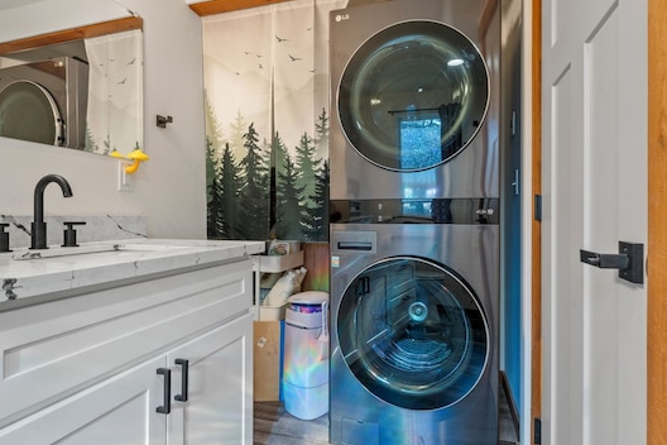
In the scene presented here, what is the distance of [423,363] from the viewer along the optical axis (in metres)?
1.55

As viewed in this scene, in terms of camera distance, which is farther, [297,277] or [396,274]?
[297,277]

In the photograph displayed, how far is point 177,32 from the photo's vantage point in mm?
1990

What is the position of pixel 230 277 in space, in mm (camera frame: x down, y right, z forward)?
(193, -367, 1286)

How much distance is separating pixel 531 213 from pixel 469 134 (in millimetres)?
391

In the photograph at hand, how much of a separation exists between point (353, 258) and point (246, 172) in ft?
2.95

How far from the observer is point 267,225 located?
2.07 m

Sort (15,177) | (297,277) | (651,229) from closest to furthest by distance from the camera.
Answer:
(651,229) < (15,177) < (297,277)

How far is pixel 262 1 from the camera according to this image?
203 centimetres

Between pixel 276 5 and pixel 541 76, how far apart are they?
4.89 feet

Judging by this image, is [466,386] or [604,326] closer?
[604,326]

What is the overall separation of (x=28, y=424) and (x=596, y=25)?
4.63 ft

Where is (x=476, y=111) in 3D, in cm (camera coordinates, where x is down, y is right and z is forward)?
(-44, 57, 145)

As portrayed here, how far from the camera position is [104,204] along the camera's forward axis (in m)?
1.57

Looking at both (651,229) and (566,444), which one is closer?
(651,229)

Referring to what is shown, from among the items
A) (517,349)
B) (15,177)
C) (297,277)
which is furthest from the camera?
(297,277)

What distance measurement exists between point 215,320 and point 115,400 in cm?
39

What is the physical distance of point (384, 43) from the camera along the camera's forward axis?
156cm

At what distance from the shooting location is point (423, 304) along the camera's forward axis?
1530 millimetres

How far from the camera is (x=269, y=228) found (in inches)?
81.6

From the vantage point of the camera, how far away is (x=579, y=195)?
0.92 metres

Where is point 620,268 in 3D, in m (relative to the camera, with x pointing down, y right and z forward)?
(0.08, 0.52, 0.67)

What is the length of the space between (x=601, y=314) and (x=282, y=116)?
1.70 m
